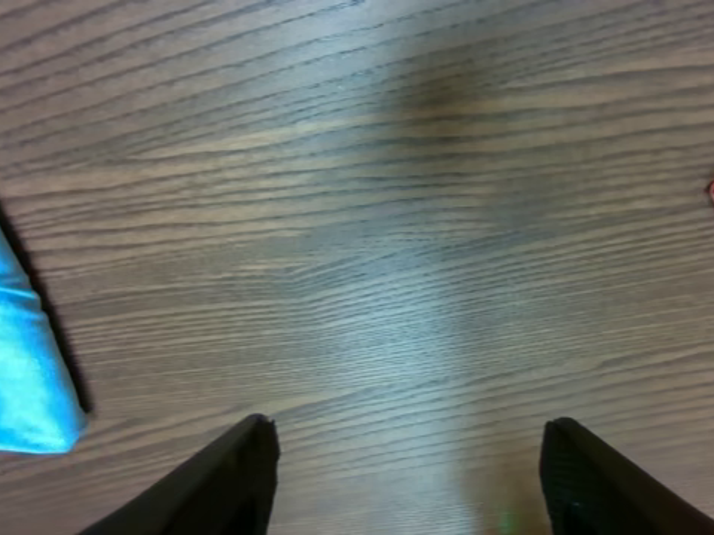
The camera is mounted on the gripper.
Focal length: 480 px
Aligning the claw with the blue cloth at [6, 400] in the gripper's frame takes 0.23m left and 0.11m down.
